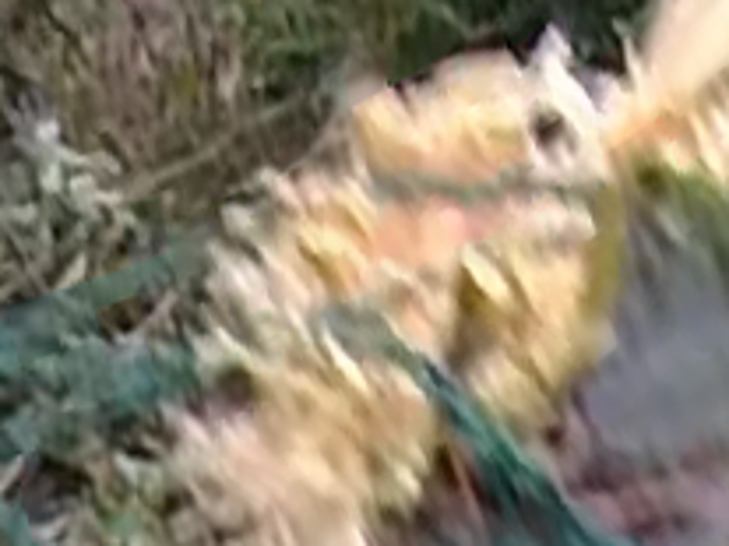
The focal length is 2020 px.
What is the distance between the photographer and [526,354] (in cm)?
15.1

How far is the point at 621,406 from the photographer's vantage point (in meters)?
0.151

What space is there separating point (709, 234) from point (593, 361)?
0.013 meters

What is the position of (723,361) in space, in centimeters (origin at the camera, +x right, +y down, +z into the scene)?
(2.8, 0.7, 15.5)

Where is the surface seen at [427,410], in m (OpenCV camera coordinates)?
(0.005, 0.010, 0.154)

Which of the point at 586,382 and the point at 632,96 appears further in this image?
the point at 632,96

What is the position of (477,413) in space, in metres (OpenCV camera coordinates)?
(0.008, 0.011, 0.151)

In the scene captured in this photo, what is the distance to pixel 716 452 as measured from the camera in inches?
6.15

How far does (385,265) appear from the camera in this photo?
0.528ft

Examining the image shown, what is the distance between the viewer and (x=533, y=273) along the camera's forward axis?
6.04 inches

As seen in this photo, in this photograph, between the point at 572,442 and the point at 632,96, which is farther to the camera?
the point at 632,96

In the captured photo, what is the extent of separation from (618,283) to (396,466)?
22 mm

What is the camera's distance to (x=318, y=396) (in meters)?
0.155

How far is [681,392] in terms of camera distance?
0.501ft

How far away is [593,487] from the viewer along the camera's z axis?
153 mm

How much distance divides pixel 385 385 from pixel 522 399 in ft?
0.037

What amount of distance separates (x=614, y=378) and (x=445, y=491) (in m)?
0.016

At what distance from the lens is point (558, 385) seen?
150mm

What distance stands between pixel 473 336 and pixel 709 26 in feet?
0.126

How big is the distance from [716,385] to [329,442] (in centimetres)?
3.0
